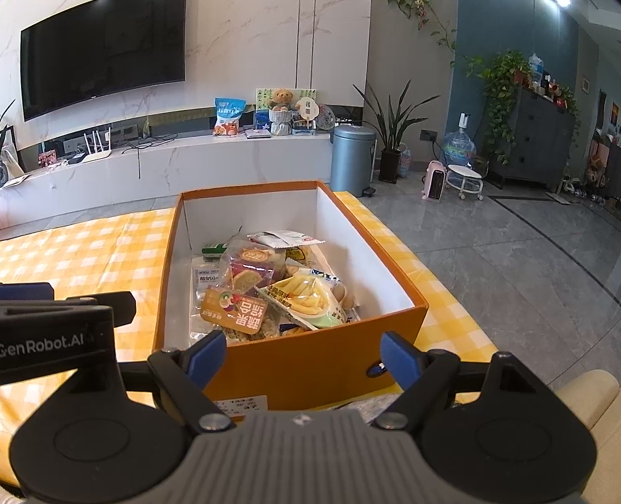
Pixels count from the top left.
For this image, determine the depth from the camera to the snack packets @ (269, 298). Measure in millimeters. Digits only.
306

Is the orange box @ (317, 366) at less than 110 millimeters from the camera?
no

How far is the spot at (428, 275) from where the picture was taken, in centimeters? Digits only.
45.0

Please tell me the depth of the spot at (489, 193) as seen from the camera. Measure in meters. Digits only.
2.053

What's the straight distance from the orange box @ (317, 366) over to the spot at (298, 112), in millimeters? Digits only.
1791

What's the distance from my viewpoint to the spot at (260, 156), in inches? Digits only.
65.8

